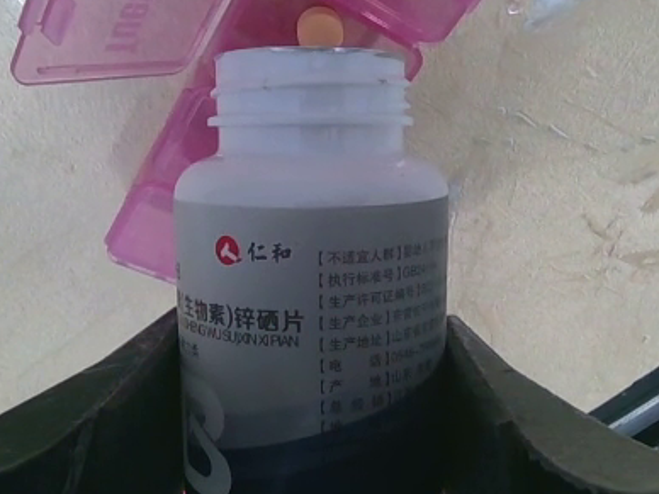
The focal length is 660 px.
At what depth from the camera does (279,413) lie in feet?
0.35

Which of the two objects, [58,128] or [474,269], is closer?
[58,128]

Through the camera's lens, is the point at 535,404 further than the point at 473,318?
No

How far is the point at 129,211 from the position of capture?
15.9cm

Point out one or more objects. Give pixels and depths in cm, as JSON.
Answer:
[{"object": "orange pill", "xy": [318, 21], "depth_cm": 13.3}, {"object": "uncapped white pill bottle", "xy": [311, 291], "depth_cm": 10.3}]

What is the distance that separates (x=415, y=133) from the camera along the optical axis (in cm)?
17.0

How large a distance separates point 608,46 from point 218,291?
112mm

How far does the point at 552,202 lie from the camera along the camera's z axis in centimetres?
18.8

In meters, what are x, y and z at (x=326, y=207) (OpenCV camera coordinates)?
(0.000, -0.006, 0.101)

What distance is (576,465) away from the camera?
0.07 metres

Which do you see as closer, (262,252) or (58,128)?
(262,252)

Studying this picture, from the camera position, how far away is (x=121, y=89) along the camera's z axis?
158 millimetres

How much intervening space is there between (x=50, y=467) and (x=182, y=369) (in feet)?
0.16

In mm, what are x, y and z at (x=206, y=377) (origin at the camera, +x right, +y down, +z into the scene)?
(-20, 22, 112)

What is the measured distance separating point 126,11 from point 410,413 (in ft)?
0.27

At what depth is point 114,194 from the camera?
18.0 centimetres

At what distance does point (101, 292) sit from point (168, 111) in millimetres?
71

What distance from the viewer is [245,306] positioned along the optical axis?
0.10 metres
